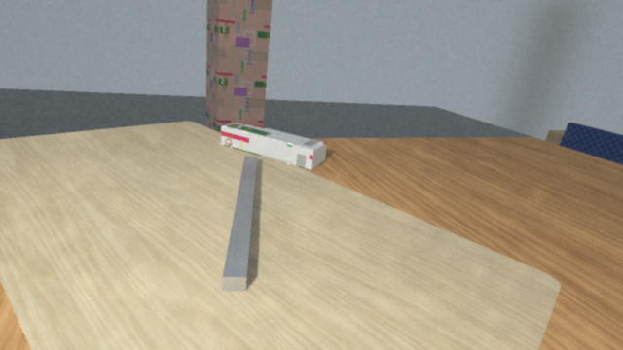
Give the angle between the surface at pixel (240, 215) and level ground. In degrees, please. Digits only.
0

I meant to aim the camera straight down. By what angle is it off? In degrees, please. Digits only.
69

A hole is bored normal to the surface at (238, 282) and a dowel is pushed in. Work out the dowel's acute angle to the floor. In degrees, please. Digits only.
1

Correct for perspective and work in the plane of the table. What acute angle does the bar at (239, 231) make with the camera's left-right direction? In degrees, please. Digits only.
83

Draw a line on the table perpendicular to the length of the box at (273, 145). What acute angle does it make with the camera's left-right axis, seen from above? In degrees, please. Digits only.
67

